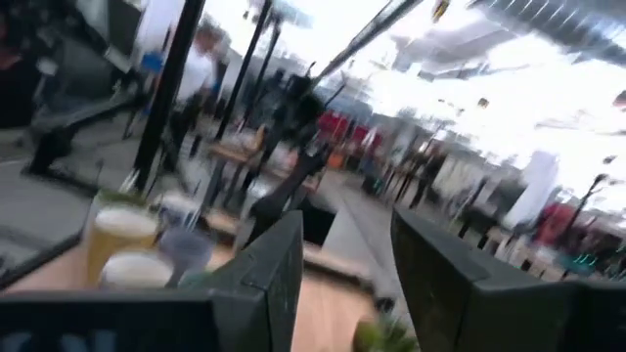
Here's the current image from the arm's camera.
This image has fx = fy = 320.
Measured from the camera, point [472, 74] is 4.73 m away.
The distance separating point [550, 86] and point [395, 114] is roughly 2.08 m.
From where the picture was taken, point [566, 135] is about 4.02 m away.
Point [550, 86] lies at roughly 4.19 m from the camera.
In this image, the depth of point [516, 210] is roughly 3.62 m.
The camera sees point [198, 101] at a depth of 2.39 m.
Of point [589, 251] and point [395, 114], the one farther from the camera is point [395, 114].
